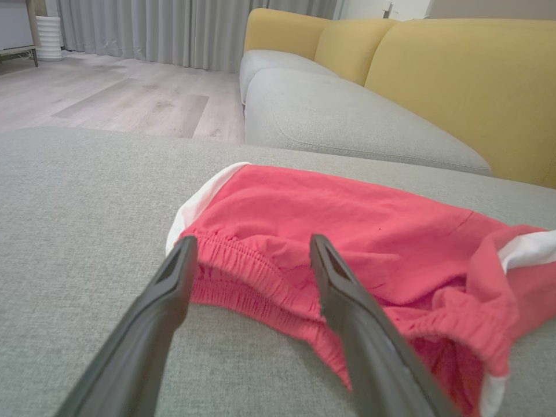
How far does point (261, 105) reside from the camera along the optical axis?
0.95 meters

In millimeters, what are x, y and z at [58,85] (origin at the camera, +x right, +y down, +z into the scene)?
(-1484, -842, 1793)

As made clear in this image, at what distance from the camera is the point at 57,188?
231mm

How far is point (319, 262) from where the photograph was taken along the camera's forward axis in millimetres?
94

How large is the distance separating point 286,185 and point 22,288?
0.632 ft

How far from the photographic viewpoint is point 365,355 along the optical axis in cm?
6.6

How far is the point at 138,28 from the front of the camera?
9.863ft

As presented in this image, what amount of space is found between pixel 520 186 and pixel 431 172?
0.554ft

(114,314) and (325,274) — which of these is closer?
(325,274)

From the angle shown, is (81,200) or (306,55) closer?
(81,200)

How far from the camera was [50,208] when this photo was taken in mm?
206

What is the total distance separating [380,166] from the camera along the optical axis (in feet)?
1.36

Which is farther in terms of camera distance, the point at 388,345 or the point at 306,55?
the point at 306,55

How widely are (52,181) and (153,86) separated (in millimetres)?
2281

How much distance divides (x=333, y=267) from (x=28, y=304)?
0.17m

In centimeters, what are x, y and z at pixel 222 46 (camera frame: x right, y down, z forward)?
(-62.7, -184.0, 321.8)

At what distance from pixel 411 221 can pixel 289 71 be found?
1221 millimetres

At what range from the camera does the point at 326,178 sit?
250 millimetres

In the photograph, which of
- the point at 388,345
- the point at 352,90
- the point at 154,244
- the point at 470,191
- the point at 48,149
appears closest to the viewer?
the point at 388,345

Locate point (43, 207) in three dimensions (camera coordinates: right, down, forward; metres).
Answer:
(-0.186, -0.001, 0.206)

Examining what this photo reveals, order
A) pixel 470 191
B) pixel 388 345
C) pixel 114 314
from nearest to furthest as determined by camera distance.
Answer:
pixel 388 345 < pixel 114 314 < pixel 470 191

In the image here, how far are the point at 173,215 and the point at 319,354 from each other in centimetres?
15.1

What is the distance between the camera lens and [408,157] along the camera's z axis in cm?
64.6
